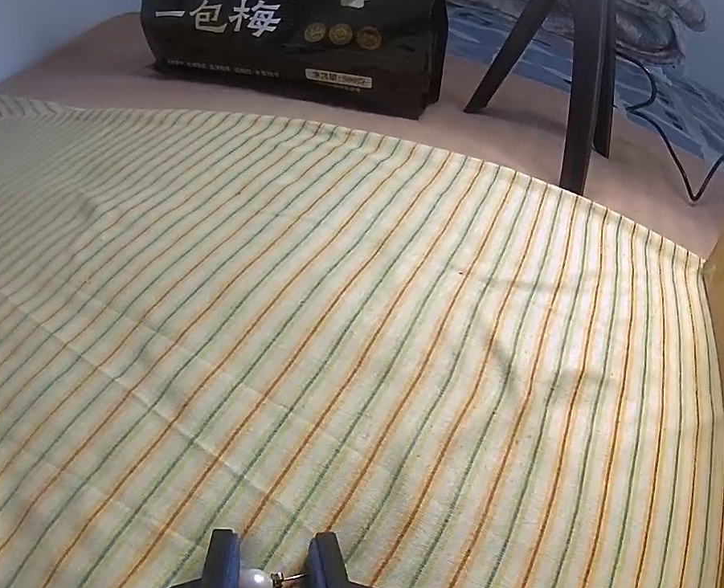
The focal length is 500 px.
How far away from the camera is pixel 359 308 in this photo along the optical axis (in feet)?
0.576

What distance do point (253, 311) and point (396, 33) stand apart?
229 mm

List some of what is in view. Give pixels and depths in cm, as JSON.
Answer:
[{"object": "striped cloth", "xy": [181, 308], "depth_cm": 16.7}]

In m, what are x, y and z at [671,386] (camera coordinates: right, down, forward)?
(0.127, 0.028, 0.170)

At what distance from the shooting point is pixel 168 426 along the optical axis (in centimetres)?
13.3

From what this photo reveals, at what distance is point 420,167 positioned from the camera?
0.262m

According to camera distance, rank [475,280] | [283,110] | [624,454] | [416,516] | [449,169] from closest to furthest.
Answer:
[416,516] → [624,454] → [475,280] → [449,169] → [283,110]

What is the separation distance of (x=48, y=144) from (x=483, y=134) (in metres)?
0.287

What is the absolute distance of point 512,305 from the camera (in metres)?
0.189

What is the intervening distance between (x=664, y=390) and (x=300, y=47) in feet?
0.973

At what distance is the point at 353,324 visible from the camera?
0.169 m

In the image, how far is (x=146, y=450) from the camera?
0.126 metres

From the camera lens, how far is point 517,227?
230 millimetres

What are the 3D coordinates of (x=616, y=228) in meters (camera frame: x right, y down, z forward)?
(0.144, -0.044, 0.253)

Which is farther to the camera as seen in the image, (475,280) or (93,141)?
(93,141)

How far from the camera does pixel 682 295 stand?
219mm

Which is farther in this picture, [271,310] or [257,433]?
[271,310]

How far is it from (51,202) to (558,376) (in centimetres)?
24.4
